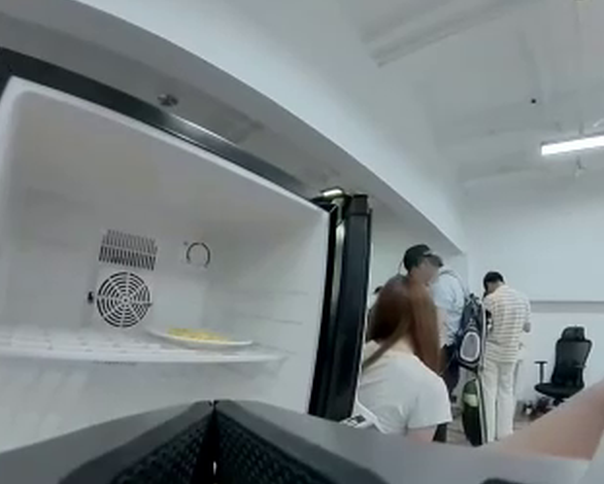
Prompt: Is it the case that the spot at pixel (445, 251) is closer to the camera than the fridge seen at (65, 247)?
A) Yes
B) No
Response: B

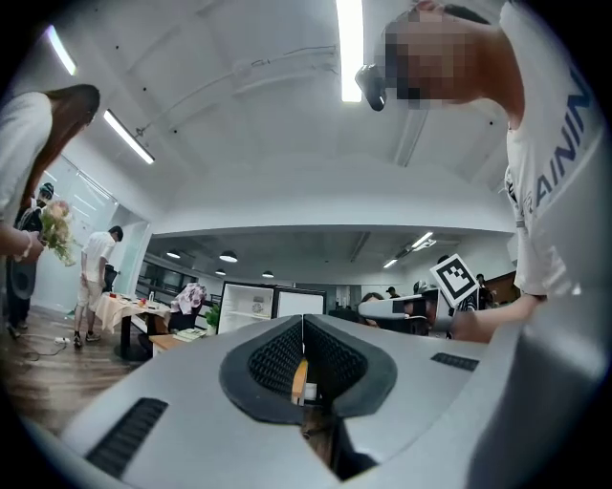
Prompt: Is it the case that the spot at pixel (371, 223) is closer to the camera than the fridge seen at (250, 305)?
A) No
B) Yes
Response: A

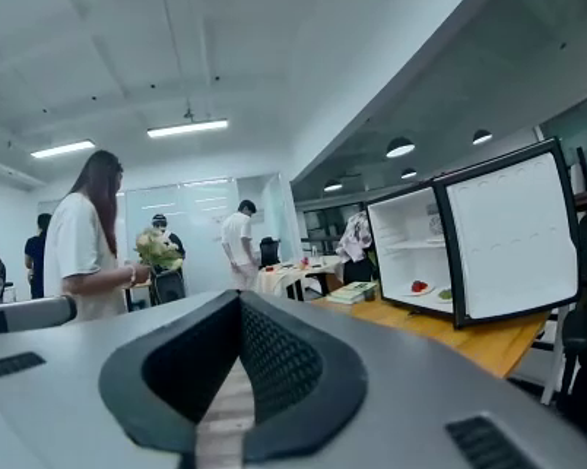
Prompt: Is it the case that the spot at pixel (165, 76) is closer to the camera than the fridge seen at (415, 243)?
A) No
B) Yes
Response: A

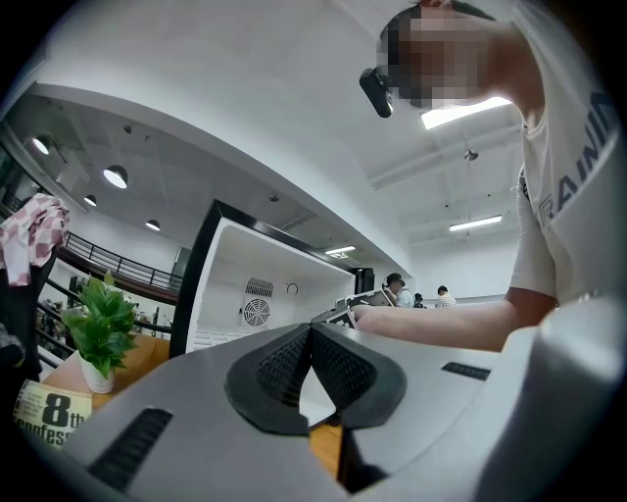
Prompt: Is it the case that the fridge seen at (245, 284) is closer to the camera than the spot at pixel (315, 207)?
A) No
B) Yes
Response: B

